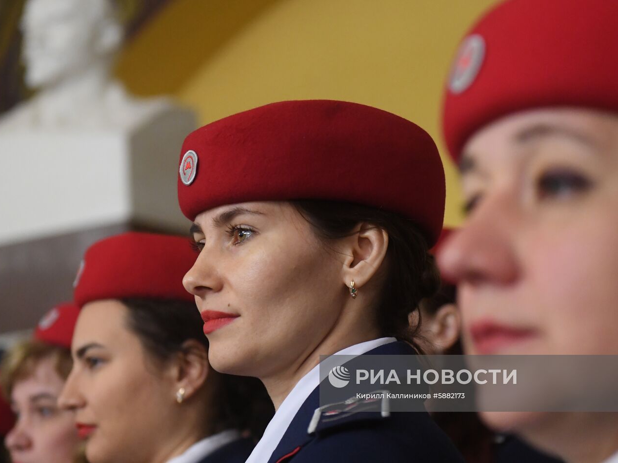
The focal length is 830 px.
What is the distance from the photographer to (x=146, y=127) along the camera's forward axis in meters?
3.99

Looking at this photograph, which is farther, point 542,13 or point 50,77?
point 50,77

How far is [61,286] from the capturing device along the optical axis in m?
3.72

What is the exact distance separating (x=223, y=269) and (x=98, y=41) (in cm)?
320

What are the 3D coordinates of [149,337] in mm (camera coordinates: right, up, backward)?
(-374, -247, -1957)

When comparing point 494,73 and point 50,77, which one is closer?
point 494,73

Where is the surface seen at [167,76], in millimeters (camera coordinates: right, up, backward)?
(-933, 1025, -5512)

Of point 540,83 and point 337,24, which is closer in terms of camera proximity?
point 540,83

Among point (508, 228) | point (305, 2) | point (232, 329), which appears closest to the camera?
point (508, 228)

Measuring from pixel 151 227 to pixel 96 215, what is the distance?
0.26 meters

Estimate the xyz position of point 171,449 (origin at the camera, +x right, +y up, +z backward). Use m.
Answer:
(-0.31, -0.49, -1.88)

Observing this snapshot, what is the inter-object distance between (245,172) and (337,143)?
0.52 ft

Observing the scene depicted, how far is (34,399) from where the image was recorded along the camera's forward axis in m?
2.57

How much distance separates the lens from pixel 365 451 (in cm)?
114

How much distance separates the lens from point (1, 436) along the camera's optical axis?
2.96 metres

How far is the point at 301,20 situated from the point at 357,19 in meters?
0.49

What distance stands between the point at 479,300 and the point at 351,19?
13.1 feet

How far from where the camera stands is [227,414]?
194 cm

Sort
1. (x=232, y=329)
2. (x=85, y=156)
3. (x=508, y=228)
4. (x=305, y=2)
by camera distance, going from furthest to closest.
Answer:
(x=305, y=2)
(x=85, y=156)
(x=232, y=329)
(x=508, y=228)

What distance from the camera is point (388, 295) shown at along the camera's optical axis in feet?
4.60

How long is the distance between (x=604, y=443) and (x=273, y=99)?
3.98 meters

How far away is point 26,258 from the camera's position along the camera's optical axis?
12.8 feet

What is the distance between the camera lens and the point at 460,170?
2.56ft
